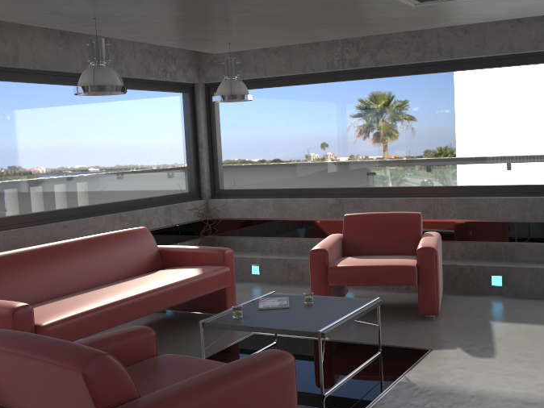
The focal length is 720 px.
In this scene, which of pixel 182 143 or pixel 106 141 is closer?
pixel 106 141

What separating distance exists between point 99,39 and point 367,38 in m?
3.54

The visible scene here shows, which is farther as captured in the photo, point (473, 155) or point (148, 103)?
point (148, 103)

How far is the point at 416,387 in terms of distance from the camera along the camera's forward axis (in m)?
4.66

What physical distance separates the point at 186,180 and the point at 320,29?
137 inches

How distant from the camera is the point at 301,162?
346 inches

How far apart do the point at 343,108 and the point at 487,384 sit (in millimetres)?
4499

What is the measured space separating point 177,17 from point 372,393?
10.3 ft

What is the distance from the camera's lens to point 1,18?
5328mm

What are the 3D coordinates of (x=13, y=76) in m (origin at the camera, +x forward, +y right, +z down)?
(6.88, -2.41, -1.20)

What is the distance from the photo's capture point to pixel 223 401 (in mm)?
2977

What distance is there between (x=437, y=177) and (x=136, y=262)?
3.42 meters

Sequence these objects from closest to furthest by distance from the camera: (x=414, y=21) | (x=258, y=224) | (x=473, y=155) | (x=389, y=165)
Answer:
(x=414, y=21)
(x=473, y=155)
(x=389, y=165)
(x=258, y=224)

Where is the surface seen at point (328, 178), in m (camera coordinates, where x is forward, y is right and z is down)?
(8.63, 0.68, -0.31)

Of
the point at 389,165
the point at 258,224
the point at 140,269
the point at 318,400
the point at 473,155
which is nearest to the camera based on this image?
the point at 318,400

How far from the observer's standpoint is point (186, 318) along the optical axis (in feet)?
22.9

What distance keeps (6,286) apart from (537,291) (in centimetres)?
485

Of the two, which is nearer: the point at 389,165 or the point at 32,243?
the point at 32,243

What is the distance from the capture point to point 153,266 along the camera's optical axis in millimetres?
7054

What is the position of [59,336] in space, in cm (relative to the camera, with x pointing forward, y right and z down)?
(498, -144, 90)

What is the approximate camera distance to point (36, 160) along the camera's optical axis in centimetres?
718

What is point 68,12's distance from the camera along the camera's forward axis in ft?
17.1

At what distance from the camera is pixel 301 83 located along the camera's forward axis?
8629 millimetres
